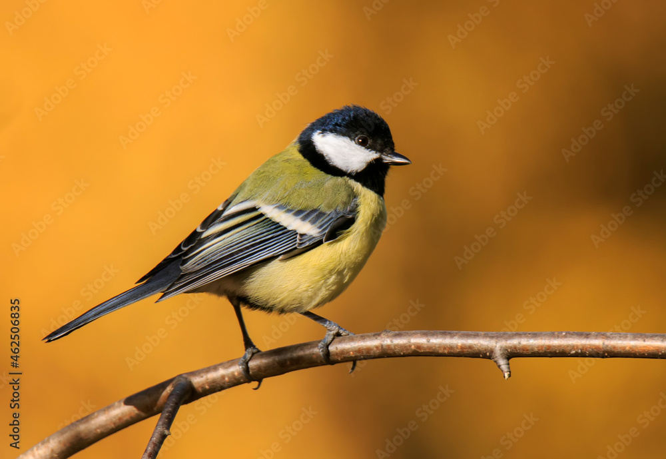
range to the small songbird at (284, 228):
28.6 centimeters
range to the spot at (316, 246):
28.2 centimeters
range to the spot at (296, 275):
27.6 centimeters
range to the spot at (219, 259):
27.8 centimeters
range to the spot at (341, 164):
30.4 centimeters
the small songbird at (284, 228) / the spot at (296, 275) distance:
1.9 centimeters
